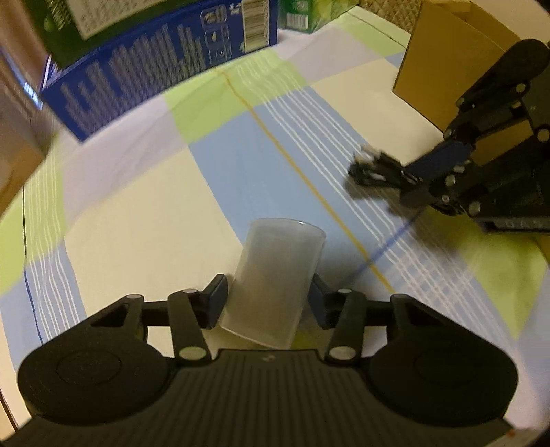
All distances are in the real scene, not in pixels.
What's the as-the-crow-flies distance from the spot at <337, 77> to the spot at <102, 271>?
311 mm
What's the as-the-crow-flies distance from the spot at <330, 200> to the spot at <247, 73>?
178 mm
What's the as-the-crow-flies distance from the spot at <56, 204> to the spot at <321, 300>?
265 mm
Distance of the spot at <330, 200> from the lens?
199 mm
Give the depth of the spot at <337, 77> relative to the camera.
259 mm
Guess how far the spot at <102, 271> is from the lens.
176 mm
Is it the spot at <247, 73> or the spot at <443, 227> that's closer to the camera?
The spot at <443, 227>
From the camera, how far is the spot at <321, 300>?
113 mm
